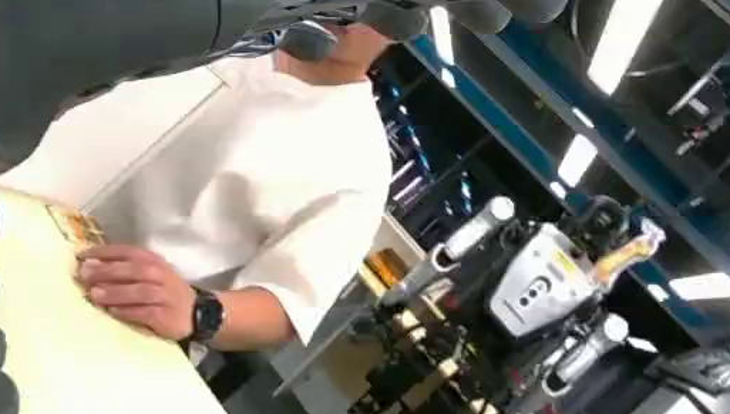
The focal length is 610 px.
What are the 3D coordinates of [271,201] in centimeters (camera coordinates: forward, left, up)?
(78.8, 11.7, 0.8)

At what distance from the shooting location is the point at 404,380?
2.029 m

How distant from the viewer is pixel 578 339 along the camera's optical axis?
1.776 meters

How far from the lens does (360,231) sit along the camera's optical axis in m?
0.814

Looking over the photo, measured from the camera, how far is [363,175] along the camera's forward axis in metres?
0.830

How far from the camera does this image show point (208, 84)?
65.2cm

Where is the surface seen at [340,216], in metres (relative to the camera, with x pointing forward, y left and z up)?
(0.795, 0.029, -0.012)

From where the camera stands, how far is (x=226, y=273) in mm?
808

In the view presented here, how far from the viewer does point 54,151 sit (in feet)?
1.907

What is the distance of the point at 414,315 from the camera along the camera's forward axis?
80.02 inches

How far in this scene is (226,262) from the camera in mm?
801
